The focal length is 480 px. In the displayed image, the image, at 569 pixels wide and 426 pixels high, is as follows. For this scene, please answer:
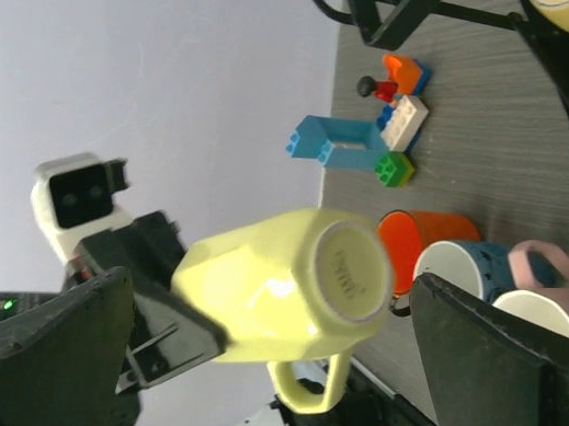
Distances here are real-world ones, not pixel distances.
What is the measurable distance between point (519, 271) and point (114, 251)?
282mm

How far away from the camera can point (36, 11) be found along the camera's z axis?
2.152ft

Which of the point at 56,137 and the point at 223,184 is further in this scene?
the point at 223,184

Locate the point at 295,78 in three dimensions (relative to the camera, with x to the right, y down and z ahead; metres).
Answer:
(0.019, -0.236, 0.837)

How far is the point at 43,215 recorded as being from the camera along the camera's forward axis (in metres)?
0.30

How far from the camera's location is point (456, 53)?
53.9 cm

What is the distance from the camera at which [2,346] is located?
0.08 metres

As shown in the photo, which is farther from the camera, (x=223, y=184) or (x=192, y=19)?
(x=223, y=184)

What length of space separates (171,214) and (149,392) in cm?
33.4

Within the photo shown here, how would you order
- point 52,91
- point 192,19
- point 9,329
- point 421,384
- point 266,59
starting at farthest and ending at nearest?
1. point 266,59
2. point 192,19
3. point 52,91
4. point 421,384
5. point 9,329

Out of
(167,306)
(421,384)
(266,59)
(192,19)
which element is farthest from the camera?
(266,59)

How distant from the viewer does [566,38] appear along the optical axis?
0.38m

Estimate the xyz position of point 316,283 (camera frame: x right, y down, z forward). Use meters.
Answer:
(0.013, 0.029, 0.193)

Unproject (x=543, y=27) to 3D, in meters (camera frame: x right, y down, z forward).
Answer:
(0.198, -0.142, 0.366)

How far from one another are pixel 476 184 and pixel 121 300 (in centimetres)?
45.9

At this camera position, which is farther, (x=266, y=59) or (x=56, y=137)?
(x=266, y=59)

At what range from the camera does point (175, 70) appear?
751 mm

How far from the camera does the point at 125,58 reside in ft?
2.35

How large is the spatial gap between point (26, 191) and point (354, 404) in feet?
1.84

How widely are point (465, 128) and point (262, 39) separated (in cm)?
41.1

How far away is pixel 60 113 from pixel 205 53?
0.24 metres

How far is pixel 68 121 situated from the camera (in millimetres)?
702

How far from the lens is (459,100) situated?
0.53 meters
